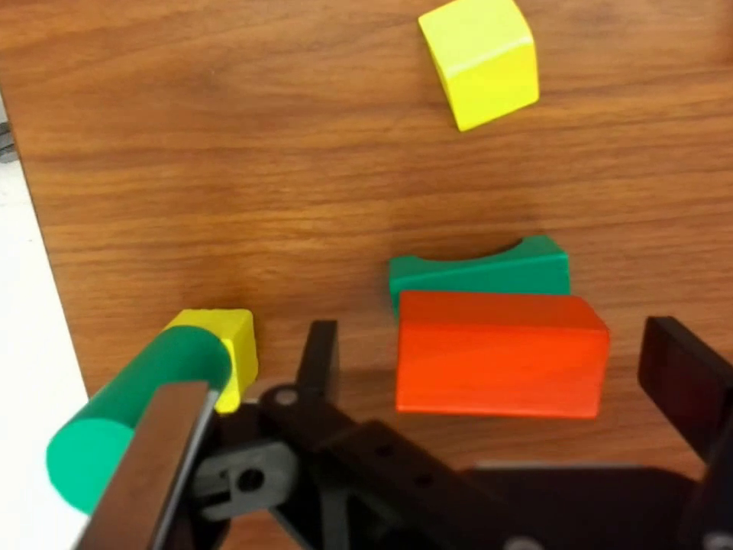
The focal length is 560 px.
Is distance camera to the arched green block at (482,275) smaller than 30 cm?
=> Yes
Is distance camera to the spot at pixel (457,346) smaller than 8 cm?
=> No
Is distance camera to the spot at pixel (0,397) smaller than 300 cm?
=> Yes
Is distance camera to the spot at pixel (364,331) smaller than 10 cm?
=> No
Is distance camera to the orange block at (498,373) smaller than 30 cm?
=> Yes
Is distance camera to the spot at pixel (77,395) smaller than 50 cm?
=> No
